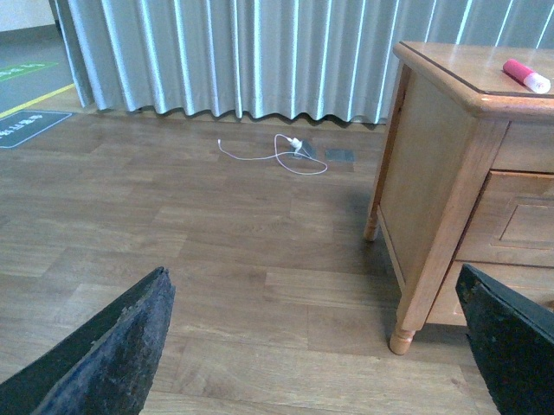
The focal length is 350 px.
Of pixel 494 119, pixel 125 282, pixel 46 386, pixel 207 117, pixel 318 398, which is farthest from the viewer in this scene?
pixel 207 117

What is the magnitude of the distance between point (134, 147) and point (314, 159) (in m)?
0.759

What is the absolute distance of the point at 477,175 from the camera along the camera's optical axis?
0.437 metres

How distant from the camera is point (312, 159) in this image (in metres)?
1.429

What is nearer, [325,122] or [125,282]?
[125,282]

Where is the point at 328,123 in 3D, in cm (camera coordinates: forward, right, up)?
(177.6, 26.6, 46.0)

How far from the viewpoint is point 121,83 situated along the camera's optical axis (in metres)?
1.660

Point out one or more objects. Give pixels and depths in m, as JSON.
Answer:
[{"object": "dresser", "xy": [433, 199], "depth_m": 0.519}, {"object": "wooden floor", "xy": [217, 260], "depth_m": 0.907}]

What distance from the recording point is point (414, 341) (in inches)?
27.94

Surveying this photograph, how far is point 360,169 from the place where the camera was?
4.495 feet

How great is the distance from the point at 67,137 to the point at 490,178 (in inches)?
64.16

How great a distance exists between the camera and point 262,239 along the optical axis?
38.74 inches

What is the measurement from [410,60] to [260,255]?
0.578m

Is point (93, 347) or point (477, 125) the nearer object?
point (93, 347)

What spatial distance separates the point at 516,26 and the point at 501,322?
1815mm

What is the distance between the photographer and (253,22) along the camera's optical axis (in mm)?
1482

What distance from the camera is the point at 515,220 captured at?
47.5 centimetres

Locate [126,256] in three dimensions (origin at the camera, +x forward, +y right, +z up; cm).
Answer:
(90.7, -39.5, -11.5)
